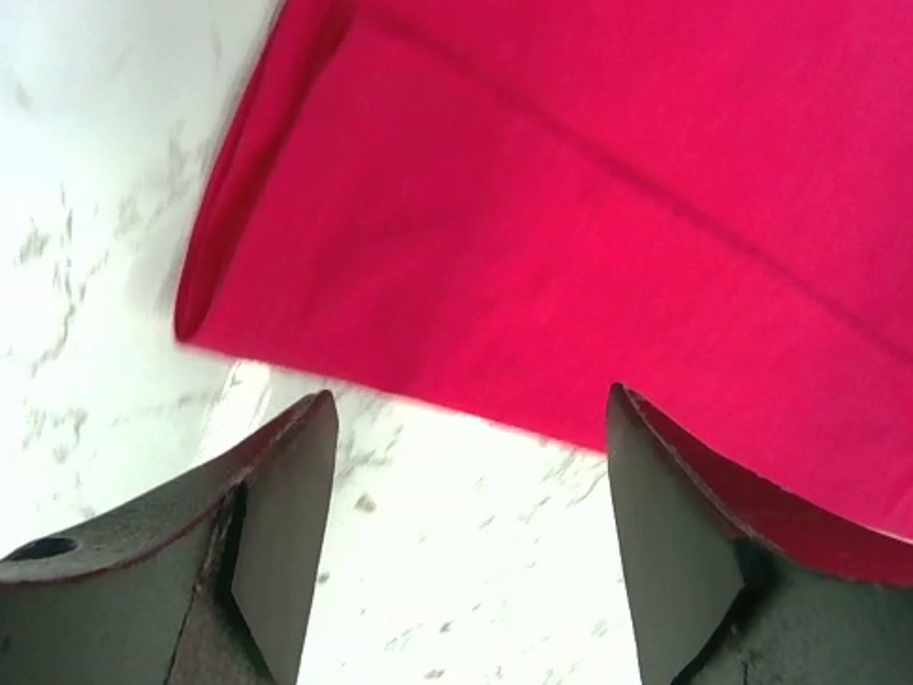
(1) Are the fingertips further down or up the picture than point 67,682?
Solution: up
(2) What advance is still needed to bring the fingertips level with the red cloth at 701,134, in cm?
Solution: approximately 15cm
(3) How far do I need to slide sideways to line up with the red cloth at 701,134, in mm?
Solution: right 89mm
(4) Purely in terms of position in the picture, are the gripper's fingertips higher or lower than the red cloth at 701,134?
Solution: lower
